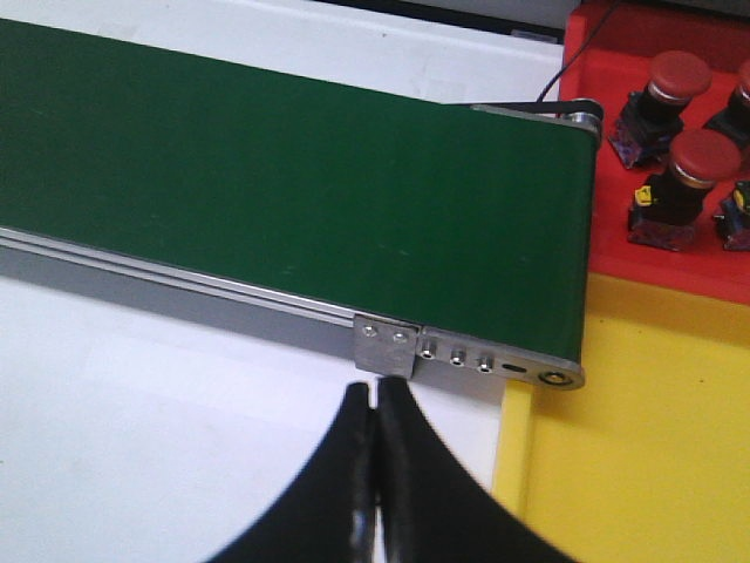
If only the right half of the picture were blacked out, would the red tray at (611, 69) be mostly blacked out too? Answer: Yes
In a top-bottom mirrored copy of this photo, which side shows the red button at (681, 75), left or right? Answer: Right
